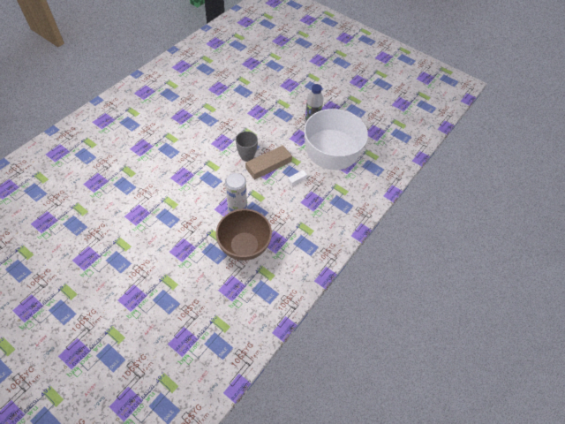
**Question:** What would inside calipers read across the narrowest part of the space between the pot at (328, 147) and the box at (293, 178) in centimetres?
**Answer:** 5.1

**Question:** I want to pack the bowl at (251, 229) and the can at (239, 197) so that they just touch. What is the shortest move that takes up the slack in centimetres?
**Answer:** 1.7

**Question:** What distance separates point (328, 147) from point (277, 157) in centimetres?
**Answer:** 17.4

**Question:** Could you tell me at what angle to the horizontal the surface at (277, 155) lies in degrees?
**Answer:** 1

